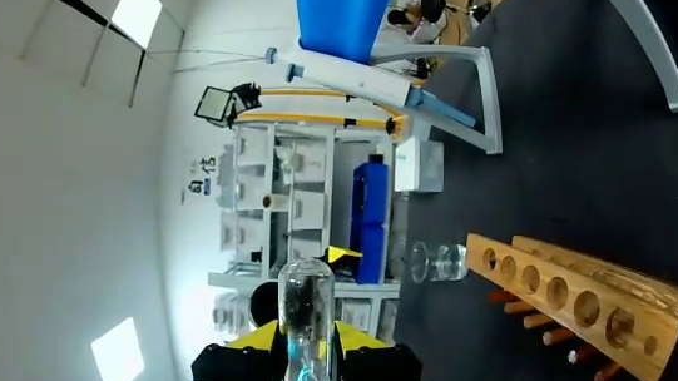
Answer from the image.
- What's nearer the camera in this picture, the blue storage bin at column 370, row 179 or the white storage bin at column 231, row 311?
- the blue storage bin
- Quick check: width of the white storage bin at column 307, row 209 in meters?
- approximately 0.219 m
